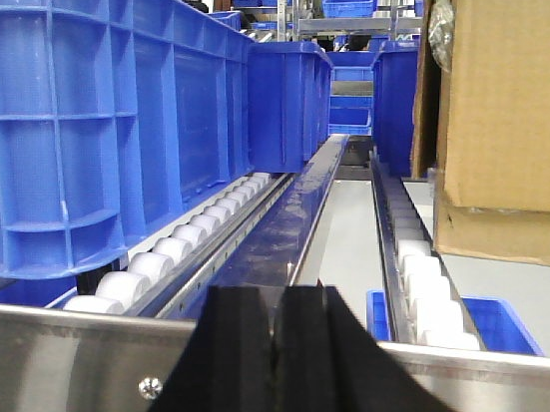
(1) What's the z-distance of point (101, 41) from the camera (mm)?
Solution: 268
(2) the depth at point (514, 214) (mm)?
Solution: 309
(3) What's the camera depth reading for point (2, 320) (mm)?
Solution: 204
(4) Where along the depth axis is point (160, 400), counting from the camera (mm)?
Solution: 76
(5) What is the depth value of point (496, 19) (mm)?
Solution: 288
(6) Estimate the true distance between point (496, 19) and point (101, 41). Report lengths in mm.
Solution: 224
(7) Give an estimate of the distance between point (242, 209) and point (160, 400). Report lengths in mm.
Solution: 385
